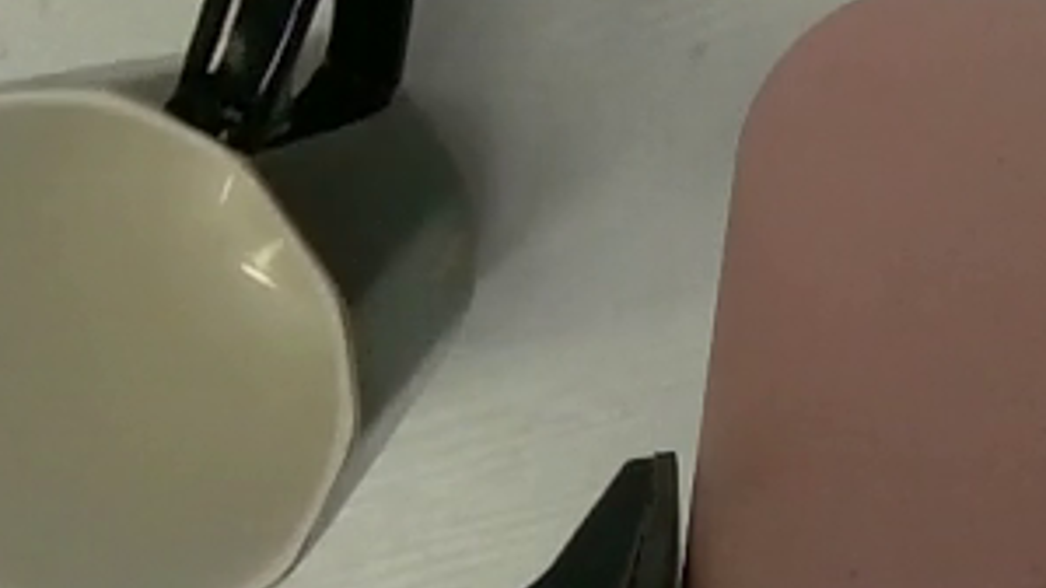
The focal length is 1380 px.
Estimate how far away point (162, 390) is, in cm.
21.4
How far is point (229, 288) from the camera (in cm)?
20.8
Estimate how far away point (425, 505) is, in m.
0.329
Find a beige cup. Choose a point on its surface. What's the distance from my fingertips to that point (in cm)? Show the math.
Where the fingertips would meet: pixel (718, 415), depth ≈ 14.9 cm
Beige cup: pixel (131, 306), depth ≈ 21.1 cm
Forward = object depth − fingertip depth = 21.1 − 14.9 = 6.2 cm
Right of the fingertips ≈ -9.1 cm
Down from the fingertips ≈ -0.9 cm
Total distance = √(forward² + right² + down²) = √(6.2² + (-9.1)² + (-0.9)²) = 11.0 cm
